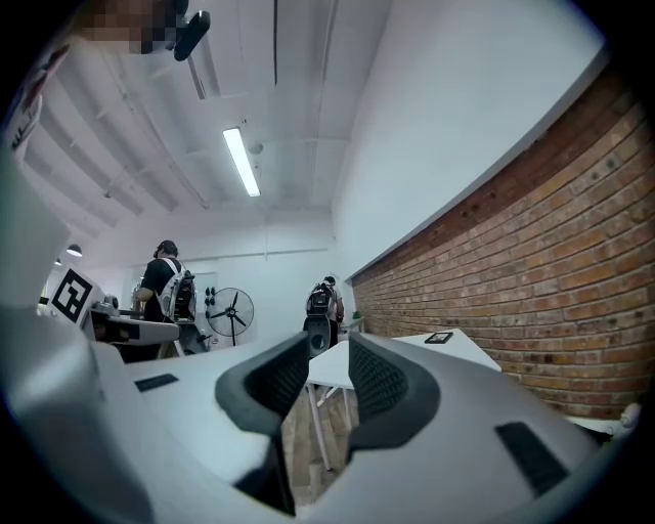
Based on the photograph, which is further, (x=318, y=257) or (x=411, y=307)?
(x=318, y=257)

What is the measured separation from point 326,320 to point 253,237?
2.330m

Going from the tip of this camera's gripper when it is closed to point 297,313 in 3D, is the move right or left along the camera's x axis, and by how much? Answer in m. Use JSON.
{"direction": "left", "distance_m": 0.517}

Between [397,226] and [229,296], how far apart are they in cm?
259.7

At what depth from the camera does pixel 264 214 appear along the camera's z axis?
318.9 centimetres

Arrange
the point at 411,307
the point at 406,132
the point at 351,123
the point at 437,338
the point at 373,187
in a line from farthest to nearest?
the point at 351,123, the point at 373,187, the point at 411,307, the point at 406,132, the point at 437,338

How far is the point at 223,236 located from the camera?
2921mm

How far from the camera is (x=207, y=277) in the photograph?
265.8 cm

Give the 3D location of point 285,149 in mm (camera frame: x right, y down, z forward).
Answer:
(-619, -1631, 2000)

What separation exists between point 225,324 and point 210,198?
8.797 feet

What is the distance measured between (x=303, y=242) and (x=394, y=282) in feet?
6.953

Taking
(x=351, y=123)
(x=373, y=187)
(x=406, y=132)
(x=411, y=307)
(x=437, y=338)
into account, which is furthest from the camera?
(x=351, y=123)

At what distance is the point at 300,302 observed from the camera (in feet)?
9.020

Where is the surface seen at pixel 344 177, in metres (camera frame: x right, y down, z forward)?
(0.287, -1.273, 2.258)

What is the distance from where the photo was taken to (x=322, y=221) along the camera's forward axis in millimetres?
3335

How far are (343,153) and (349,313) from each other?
8.796 feet

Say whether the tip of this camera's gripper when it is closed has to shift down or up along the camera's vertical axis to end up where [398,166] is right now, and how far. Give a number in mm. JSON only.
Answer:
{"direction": "up", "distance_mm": 728}

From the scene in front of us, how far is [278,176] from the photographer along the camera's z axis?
8.204ft

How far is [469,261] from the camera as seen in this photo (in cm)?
65.3

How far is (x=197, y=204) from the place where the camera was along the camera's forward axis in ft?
9.361

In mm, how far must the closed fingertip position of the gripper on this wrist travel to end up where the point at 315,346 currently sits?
1722

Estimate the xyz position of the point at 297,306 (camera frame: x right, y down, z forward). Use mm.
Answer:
(-528, 885, 2719)

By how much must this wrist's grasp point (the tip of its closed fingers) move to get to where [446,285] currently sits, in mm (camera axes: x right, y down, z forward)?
(765, 116, 711)

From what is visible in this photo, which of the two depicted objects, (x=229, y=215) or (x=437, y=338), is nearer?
(x=437, y=338)

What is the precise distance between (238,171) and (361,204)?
68.52 inches

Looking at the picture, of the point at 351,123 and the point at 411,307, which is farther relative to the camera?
the point at 351,123

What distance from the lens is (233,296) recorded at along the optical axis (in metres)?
2.286
